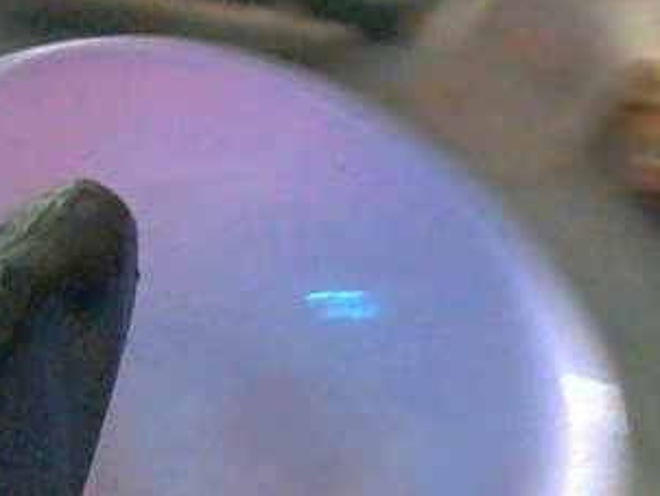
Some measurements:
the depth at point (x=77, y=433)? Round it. 8 cm
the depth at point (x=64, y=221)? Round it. 9 cm
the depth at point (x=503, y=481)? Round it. 18 cm
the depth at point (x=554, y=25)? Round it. 32 cm
